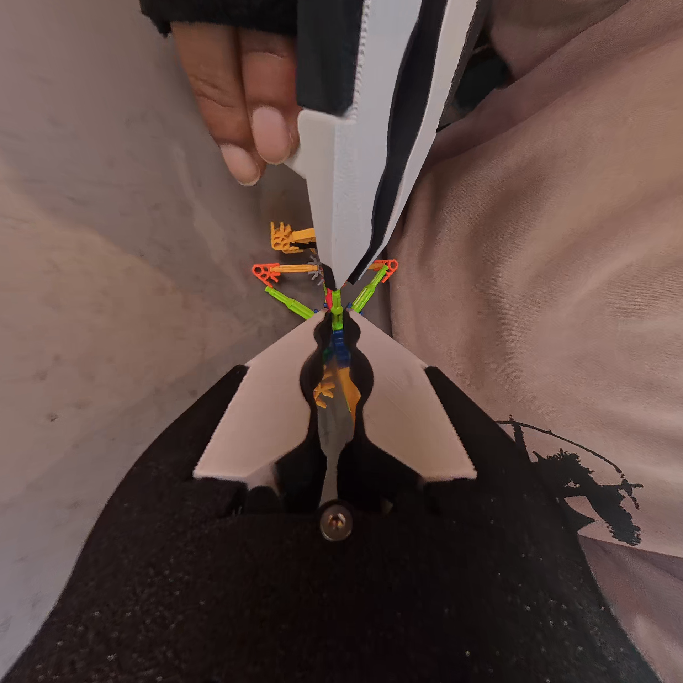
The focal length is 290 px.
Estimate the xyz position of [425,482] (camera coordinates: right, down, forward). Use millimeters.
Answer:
(19, 31, 63)

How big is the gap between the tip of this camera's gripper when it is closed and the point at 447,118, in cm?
29.6

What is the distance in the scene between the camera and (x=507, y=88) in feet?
0.78

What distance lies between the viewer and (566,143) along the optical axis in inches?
7.92

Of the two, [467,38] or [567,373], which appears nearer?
[467,38]

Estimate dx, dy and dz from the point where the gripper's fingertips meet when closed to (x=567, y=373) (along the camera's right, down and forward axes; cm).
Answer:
(17.9, 4.0, 7.4)

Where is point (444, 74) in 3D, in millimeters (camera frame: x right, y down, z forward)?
(33, -87, 94)

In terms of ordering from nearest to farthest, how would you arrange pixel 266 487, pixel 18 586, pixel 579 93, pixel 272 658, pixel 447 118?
pixel 272 658 → pixel 266 487 → pixel 18 586 → pixel 579 93 → pixel 447 118

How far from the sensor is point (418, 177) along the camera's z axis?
28.0 centimetres

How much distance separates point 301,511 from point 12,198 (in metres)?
0.19

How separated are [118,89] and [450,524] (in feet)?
0.56

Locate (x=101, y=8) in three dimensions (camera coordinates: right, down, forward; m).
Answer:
(-0.084, -0.116, 0.100)

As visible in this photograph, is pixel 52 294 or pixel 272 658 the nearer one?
pixel 272 658

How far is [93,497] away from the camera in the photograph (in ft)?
0.33

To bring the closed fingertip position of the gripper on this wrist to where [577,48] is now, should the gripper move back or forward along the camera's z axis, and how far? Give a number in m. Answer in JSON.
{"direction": "forward", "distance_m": 0.048}

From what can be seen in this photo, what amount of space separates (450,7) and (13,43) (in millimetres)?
126

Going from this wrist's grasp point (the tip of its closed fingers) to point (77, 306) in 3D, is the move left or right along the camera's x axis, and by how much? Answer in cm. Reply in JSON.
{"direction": "left", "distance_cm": 8.9}

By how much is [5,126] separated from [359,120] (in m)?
0.10

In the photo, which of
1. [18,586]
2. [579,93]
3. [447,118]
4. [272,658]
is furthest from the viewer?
[447,118]

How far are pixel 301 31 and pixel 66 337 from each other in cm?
11.0

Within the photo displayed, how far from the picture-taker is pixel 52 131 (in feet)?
0.30

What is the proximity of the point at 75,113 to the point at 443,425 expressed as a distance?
15.3 cm

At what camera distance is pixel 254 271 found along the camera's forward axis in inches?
6.04

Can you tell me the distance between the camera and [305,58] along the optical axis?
0.06 m

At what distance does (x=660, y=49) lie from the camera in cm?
17.6

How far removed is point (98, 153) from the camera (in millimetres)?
100

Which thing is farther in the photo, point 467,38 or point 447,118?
point 447,118
